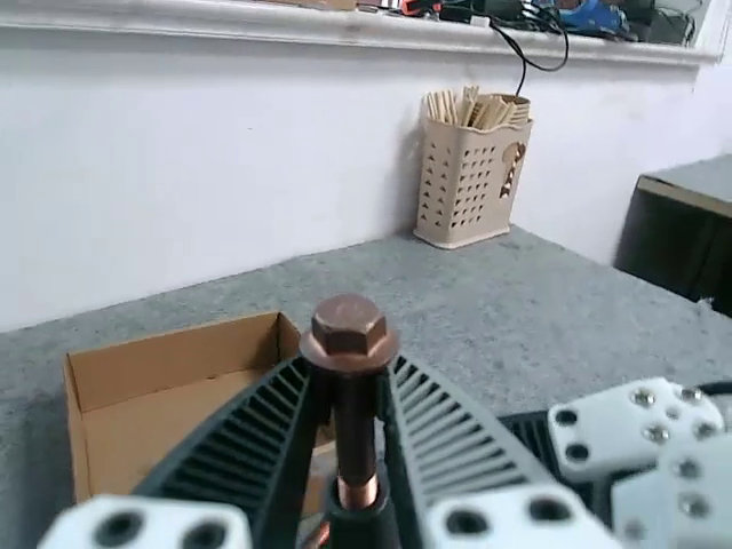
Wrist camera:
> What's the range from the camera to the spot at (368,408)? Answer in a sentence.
The distance from the camera to the spot at (368,408) is 4.6 inches.
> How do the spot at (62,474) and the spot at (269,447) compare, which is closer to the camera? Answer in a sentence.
Out of the spot at (62,474) and the spot at (269,447), closest to the camera is the spot at (269,447).
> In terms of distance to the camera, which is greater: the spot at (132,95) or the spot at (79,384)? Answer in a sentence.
Of the pair the spot at (132,95) and the spot at (79,384), the one farther out is the spot at (132,95).
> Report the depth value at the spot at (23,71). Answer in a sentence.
The distance from the camera to the spot at (23,71) is 14.5 inches.
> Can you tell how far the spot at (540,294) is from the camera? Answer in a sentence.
The spot at (540,294) appears at a camera distance of 22.6 inches.
